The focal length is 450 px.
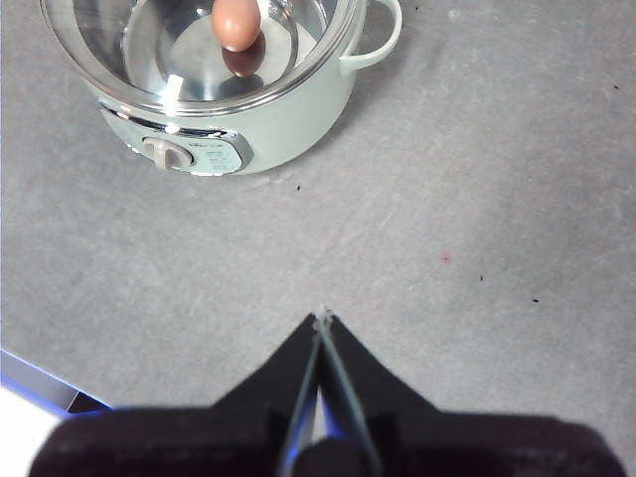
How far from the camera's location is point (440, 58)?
46.7 cm

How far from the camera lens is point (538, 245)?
16.80 inches

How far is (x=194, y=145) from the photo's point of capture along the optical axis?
340 mm

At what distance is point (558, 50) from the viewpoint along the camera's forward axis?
1.539 feet

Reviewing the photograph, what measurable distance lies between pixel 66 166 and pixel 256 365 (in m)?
0.269

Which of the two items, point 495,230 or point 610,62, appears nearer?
point 495,230

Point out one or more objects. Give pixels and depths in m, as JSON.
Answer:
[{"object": "egg", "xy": [237, 22], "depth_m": 0.388}, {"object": "grey table", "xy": [477, 199], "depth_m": 0.436}, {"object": "lidded pot", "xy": [289, 119], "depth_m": 0.347}]

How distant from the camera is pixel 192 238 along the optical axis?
42.8cm

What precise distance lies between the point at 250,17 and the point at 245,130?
12.4cm

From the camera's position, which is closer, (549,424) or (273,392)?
(549,424)

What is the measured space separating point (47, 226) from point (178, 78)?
18.9 centimetres

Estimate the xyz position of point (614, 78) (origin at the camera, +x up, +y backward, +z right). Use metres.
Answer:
(0.164, -0.463, 0.298)

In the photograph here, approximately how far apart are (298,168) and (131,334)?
0.719 ft

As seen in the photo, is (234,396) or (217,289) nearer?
(234,396)

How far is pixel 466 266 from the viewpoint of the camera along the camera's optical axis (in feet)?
1.388

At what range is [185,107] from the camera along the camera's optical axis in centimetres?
31.3

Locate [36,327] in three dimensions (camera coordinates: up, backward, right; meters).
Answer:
(-0.082, -0.409, -0.263)

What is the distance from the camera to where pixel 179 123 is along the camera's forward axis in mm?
322
